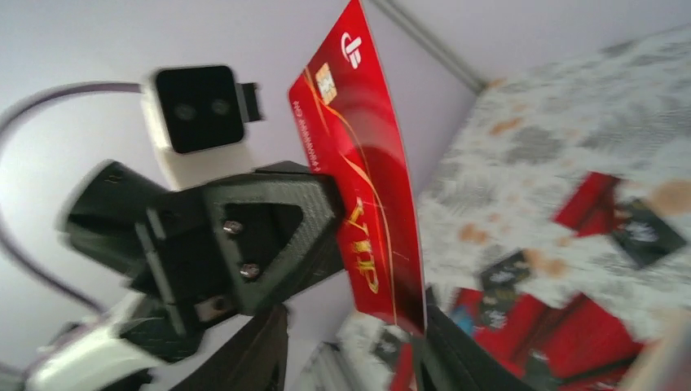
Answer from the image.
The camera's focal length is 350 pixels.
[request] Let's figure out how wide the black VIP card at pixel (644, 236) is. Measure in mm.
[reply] roughly 69 mm
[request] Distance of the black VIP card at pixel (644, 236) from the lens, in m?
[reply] roughly 0.379 m
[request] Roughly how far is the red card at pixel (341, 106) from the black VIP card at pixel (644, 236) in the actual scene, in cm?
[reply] roughly 43.3 cm
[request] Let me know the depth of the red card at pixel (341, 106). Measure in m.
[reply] roughly 0.103 m
